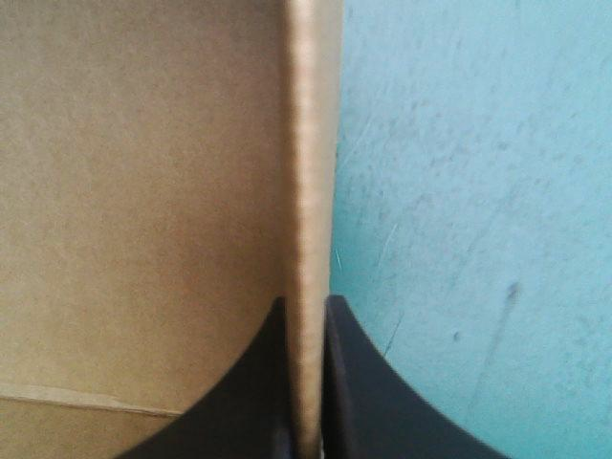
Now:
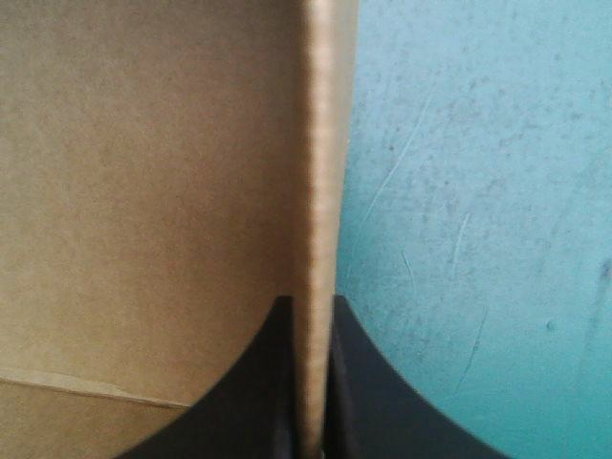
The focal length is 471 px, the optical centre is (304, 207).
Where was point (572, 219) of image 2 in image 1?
[488, 240]
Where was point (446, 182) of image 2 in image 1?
[380, 192]
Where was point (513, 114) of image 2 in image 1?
[446, 137]
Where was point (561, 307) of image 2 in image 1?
[469, 320]
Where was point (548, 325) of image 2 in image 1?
[455, 336]
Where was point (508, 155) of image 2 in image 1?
[438, 174]
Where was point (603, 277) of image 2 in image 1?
[510, 298]
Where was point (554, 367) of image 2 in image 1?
[456, 375]
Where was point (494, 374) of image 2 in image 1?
[401, 375]
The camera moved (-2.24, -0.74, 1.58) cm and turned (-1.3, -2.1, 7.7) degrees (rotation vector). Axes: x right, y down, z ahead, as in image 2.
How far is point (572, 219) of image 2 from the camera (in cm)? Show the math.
Same point in image 1: (488, 240)
Lens distortion: small
Without the rotation = (488, 240) rotated by (1.3, 2.1, -7.7) degrees = (510, 203)
Parallax in x = 510 - 572 = -62 px
Pixels from centre = 510 - 304 = 206 px
Depth = (focal length · move right - pixels from centre · move ahead) / parallax = (471 · (-2.24) - 206 · 1.58) / (-62) = (-1055.04 - 325.48) / (-62) = -1380.52 / (-62) = 22.3 cm
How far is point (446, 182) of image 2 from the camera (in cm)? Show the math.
Same point in image 1: (380, 192)
Lens distortion: small
Without the rotation = (380, 192) rotated by (1.3, 2.1, -7.7) degrees = (394, 170)
Parallax in x = 394 - 446 = -52 px
Pixels from centre = 394 - 304 = 90 px
Depth = (focal length · move right - pixels from centre · move ahead) / parallax = (471 · (-2.24) - 90 · 1.58) / (-52) = (-1055.04 - 142.2) / (-52) = -1197.24 / (-52) = 23.0 cm
